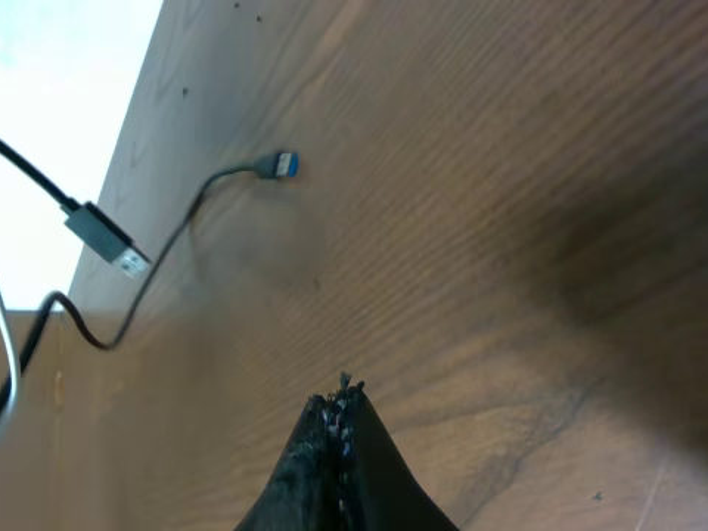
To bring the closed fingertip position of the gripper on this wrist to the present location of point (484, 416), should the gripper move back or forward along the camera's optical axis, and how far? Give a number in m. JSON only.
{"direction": "forward", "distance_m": 0.060}

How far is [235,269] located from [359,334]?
5.22 inches

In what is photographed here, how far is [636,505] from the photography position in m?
0.120

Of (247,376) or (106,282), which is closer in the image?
(247,376)

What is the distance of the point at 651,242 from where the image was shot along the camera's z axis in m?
0.122

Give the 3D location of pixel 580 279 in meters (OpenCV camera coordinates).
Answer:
(0.062, 0.004, 0.135)

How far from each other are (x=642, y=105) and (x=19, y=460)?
104.7 cm

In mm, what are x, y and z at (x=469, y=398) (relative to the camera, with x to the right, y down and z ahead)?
(38, 44, 160)

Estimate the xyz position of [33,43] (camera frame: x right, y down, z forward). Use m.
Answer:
(-0.369, -0.256, 0.520)

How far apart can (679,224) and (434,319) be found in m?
0.080

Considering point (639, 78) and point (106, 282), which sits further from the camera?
point (106, 282)

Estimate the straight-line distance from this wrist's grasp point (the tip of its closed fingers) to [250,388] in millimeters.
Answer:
199

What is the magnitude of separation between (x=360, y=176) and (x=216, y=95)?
20.3 cm

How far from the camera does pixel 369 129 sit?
212 mm

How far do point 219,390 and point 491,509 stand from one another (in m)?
0.213

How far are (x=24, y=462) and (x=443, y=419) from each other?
3.141ft

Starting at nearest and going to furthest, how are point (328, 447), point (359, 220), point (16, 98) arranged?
point (328, 447)
point (359, 220)
point (16, 98)

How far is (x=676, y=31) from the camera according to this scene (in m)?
0.121

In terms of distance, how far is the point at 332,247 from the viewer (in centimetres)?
22.6

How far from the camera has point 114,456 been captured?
1.731 ft

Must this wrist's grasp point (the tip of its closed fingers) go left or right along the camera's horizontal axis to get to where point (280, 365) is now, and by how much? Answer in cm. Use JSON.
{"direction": "left", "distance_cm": 3.2}

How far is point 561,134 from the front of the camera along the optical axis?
0.142m

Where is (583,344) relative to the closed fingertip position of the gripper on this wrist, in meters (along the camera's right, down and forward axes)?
(0.068, -0.013, 0.038)

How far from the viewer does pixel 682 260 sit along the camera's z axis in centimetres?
11.7

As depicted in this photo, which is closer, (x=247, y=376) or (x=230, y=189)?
(x=247, y=376)

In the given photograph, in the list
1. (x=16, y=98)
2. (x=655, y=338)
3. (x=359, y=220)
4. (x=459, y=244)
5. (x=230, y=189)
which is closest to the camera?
(x=655, y=338)

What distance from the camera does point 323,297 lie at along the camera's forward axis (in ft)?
0.749
